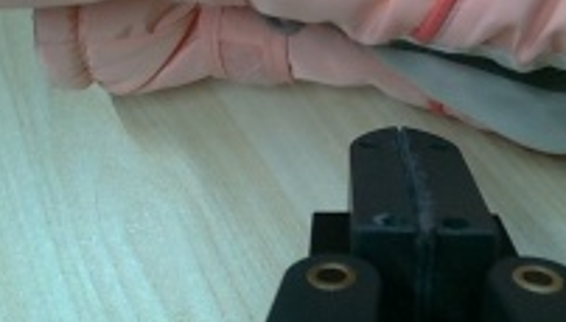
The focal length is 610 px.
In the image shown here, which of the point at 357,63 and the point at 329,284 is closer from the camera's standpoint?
the point at 329,284

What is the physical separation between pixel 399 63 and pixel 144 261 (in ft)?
0.261

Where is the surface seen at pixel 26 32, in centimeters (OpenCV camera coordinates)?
(-7.9, -4.0, 19.6)

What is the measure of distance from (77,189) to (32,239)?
17 millimetres

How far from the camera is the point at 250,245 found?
152 millimetres

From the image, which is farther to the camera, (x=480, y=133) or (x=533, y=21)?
(x=480, y=133)

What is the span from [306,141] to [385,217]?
0.082 m

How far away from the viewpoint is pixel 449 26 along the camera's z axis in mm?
113

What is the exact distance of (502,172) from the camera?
0.144m

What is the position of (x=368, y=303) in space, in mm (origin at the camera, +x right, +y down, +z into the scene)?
(9, 15, 65)

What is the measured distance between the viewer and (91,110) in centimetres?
17.8

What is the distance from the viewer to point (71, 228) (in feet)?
0.543

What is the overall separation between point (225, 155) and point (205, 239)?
23mm

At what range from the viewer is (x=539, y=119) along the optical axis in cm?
13.0

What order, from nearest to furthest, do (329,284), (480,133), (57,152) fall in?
(329,284), (480,133), (57,152)

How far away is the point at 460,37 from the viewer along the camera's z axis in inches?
4.48

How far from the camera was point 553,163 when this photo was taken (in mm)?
141

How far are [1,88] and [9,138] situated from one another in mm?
18

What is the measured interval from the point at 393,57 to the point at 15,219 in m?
0.109

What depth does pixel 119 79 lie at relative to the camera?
0.164 meters

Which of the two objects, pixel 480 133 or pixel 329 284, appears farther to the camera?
pixel 480 133

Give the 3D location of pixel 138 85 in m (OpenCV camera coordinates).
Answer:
(-0.038, -0.020, 0.167)

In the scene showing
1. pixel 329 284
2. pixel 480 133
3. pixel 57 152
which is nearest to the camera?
pixel 329 284
